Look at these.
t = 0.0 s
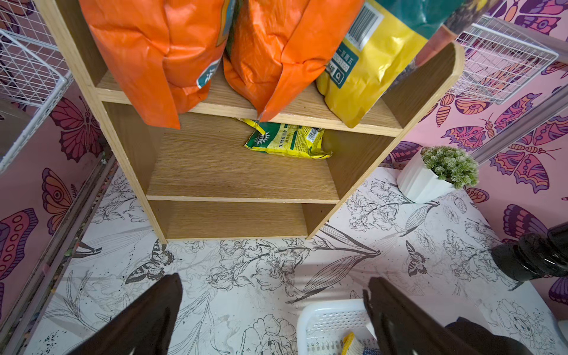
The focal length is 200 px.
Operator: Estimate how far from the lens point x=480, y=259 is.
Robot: Approximately 548 mm
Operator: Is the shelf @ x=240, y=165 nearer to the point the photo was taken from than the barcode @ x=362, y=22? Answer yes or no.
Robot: No
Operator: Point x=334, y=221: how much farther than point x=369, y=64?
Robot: Approximately 348 mm
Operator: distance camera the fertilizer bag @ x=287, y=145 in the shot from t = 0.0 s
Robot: Approximately 345 mm
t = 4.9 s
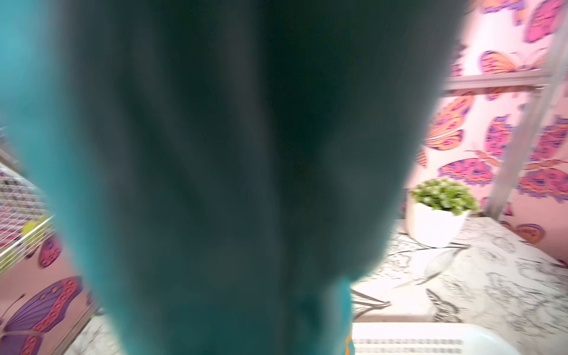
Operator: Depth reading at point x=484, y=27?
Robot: Approximately 503 mm
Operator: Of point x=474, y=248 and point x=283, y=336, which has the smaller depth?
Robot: Point x=283, y=336
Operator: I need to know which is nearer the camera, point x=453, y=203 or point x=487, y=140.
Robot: Point x=453, y=203
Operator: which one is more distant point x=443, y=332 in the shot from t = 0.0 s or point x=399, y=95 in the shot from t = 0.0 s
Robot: Point x=399, y=95 in the shot from t = 0.0 s
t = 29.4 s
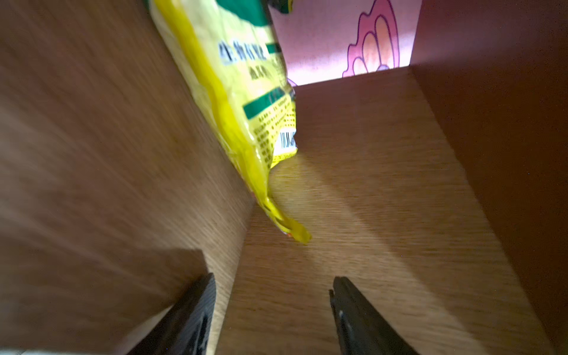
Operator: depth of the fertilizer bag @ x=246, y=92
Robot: Approximately 83 mm
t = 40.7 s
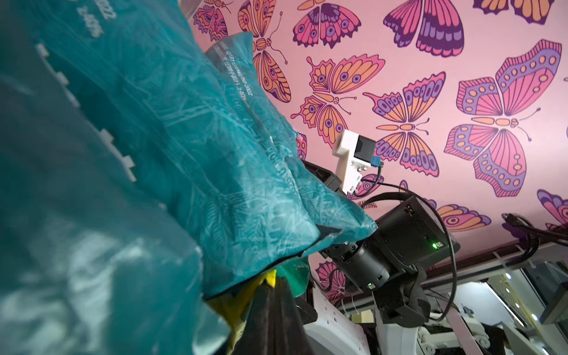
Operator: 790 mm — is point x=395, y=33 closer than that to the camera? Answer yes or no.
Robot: Yes
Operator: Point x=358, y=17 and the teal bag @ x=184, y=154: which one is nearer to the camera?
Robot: The teal bag @ x=184, y=154
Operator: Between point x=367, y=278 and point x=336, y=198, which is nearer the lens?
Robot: Point x=336, y=198
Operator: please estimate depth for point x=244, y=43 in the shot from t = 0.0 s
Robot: Approximately 147 mm
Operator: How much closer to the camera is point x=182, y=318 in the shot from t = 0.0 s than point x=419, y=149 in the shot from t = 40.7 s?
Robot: 150 mm
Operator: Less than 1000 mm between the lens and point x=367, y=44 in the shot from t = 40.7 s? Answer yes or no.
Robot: Yes
